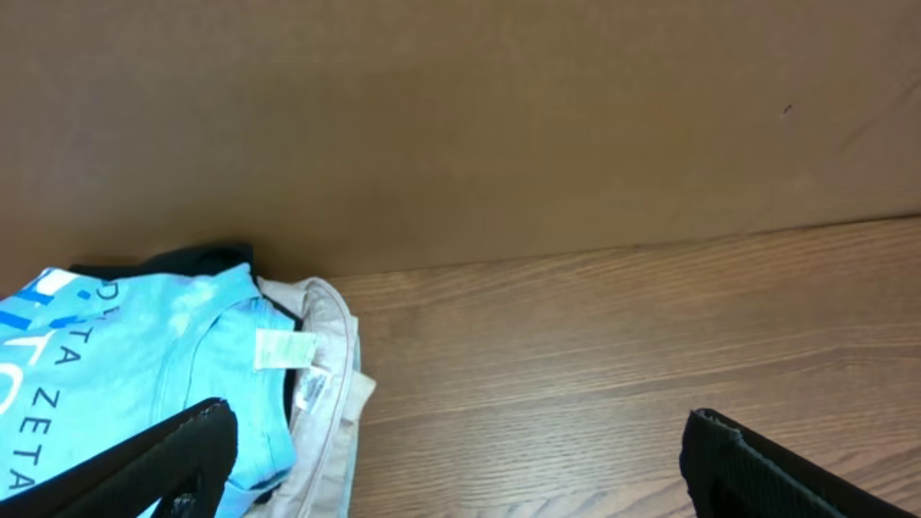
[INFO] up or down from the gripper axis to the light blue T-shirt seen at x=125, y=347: down
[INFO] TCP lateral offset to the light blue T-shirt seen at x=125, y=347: 23.2 centimetres to the left
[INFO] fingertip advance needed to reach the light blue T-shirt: 18.9 centimetres
